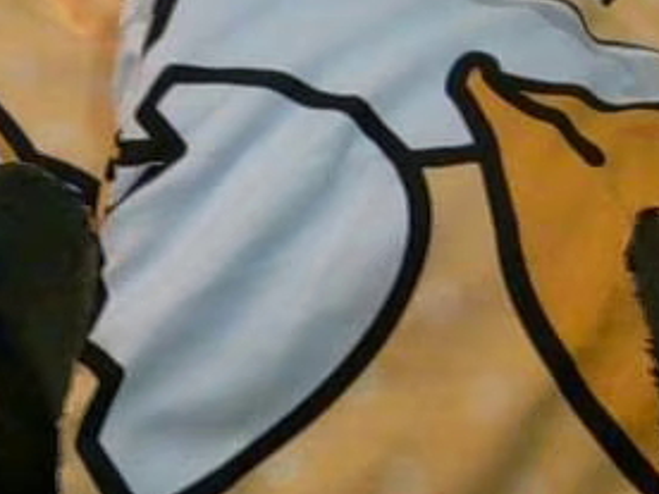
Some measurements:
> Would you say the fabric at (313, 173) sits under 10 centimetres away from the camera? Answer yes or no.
No.
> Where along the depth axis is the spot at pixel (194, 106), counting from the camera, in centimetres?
25.5 centimetres.
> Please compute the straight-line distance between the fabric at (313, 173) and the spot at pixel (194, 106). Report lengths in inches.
1.5 inches.
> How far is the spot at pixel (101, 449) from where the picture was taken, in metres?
0.229 metres.
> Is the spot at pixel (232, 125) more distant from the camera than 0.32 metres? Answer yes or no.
No.
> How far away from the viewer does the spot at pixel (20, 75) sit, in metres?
0.300 metres.
